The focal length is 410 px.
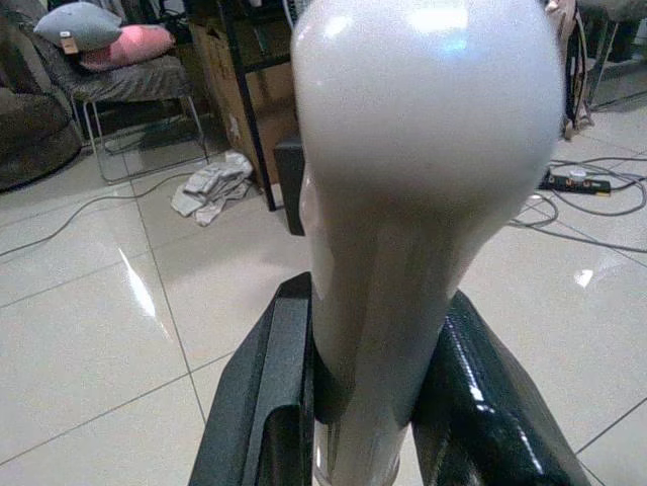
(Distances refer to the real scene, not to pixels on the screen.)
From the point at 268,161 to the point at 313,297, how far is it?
4.315 ft

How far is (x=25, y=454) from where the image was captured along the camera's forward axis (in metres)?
0.765

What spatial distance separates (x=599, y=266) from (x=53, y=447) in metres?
1.217

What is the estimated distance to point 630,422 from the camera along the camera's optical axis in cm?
71.0

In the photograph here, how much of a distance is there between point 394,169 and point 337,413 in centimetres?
4.6

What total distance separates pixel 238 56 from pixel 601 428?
1.092 m

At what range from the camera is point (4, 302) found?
1.075 m

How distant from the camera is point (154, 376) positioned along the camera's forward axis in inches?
34.12

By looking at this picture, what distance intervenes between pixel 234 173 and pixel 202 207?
0.147m

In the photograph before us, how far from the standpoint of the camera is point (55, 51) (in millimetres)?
1303

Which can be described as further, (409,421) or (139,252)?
(139,252)

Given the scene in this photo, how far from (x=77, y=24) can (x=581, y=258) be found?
5.223 ft

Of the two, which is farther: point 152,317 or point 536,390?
point 152,317

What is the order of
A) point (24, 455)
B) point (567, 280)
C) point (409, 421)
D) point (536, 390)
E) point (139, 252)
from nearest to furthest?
point (536, 390)
point (409, 421)
point (24, 455)
point (567, 280)
point (139, 252)

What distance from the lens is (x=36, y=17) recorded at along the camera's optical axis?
50.58 inches

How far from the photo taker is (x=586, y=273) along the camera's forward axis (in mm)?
964

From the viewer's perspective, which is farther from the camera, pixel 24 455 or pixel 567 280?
pixel 567 280

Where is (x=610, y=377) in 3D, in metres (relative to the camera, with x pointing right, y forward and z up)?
(0.522, 0.772, -0.248)

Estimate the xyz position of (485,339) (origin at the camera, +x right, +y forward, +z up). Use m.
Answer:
(0.025, 0.065, -0.015)

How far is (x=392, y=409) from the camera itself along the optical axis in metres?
0.070

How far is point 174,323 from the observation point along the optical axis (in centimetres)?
97.1

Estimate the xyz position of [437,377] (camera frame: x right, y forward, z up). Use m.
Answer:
(0.017, 0.064, -0.021)

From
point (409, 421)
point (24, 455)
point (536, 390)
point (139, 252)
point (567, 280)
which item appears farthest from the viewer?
point (139, 252)
